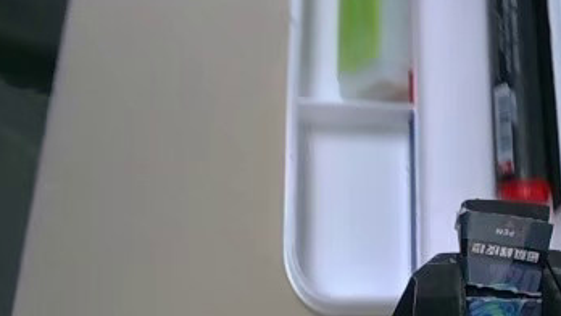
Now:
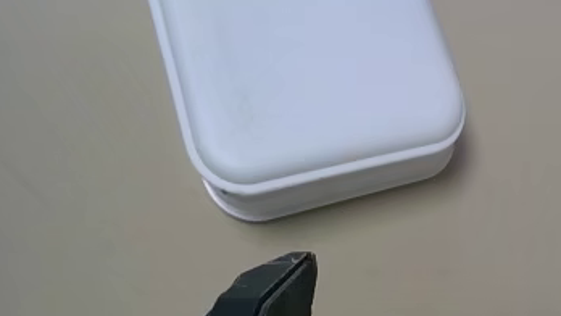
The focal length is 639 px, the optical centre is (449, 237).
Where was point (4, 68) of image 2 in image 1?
[113, 82]
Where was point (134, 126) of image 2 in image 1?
[227, 179]
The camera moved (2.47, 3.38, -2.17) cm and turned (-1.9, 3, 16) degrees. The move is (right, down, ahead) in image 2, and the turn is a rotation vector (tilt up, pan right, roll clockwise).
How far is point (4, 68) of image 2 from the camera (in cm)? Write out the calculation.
Same point in image 1: (113, 82)
Lens distortion: too large to triangulate
Depth by eye ≈ 21.0 cm
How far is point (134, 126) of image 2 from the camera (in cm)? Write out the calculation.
Same point in image 1: (227, 179)
Lens distortion: small
Corrected for the turn = (227, 179) rotated by (1.9, -3, -16) degrees = (178, 226)
Shift in y = 226 - 126 = 100 px
Pixels from centre = 226 - 237 = -11 px
Depth = (focal length · move down - pixels from centre · move ahead) / shift = (639 · 3.38 - (-11) · (-2.17)) / 100 = (2159.82 - 23.87) / 100 = 2135.95 / 100 = 21.4 cm
